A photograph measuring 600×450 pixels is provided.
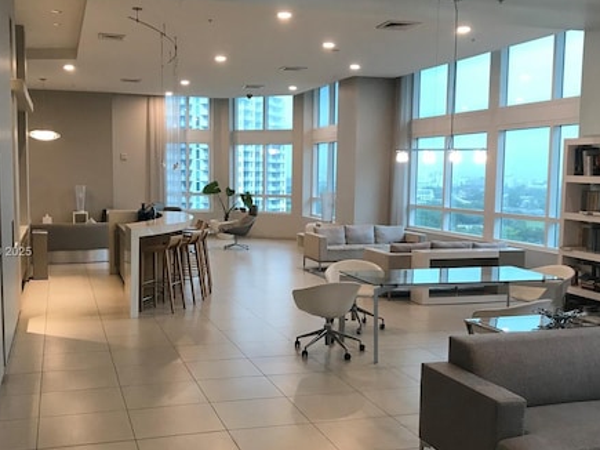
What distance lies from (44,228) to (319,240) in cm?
468

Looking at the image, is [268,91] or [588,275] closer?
[588,275]

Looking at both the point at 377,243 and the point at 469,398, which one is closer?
the point at 469,398

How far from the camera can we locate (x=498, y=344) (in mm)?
3710

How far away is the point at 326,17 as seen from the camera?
27.0 feet

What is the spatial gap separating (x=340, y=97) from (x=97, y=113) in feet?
19.8

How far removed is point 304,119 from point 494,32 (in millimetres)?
8078

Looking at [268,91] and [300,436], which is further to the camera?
[268,91]

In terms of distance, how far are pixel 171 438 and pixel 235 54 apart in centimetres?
764

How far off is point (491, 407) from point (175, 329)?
15.2 feet

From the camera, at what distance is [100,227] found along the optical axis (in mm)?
12530

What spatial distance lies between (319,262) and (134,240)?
439cm

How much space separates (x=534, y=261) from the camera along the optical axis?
9.79 metres

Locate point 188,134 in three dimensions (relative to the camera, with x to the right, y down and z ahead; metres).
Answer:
(-2.82, -2.27, 17.81)

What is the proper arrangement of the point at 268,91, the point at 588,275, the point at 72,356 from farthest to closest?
the point at 268,91 > the point at 588,275 > the point at 72,356

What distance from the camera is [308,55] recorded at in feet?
36.0

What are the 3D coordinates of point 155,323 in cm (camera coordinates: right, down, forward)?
(-157, 107, 758)

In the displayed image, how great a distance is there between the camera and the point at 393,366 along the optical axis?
19.7 feet

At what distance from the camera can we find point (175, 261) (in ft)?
29.5

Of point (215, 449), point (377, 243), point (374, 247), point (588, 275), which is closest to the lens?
point (215, 449)

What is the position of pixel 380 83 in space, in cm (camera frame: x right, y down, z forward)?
(154, -271, 1363)

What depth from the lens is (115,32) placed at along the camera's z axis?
924cm

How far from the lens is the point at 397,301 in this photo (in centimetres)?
926
